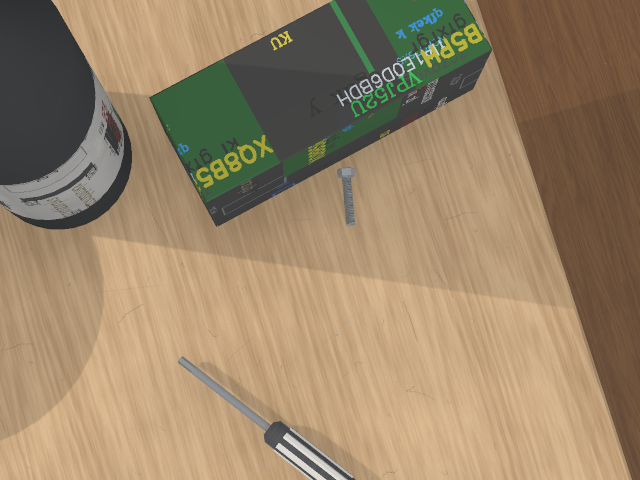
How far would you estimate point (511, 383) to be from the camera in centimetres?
85.8

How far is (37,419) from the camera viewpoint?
0.85 metres

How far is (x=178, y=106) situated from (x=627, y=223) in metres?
0.97

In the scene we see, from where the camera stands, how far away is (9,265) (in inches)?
34.04

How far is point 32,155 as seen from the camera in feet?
2.20

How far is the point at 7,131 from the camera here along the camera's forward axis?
63.1 centimetres

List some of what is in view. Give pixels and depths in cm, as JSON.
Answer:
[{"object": "box", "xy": [316, 95], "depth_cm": 78.5}]

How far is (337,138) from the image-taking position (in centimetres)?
80.0

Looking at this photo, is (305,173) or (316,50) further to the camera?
(305,173)

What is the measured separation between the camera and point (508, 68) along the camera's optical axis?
5.480ft

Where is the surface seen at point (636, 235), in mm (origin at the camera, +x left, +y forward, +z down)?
(-362, 1645, -5)

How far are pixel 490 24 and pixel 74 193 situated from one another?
98.3 centimetres

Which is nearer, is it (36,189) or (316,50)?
(36,189)

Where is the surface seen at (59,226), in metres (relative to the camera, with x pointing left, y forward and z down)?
(0.155, 0.855, -0.008)

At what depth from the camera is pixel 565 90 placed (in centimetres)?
166.7

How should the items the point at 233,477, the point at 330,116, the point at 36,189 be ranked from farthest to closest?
the point at 233,477
the point at 330,116
the point at 36,189

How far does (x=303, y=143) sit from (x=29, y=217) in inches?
6.64

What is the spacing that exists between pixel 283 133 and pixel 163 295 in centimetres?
14.3
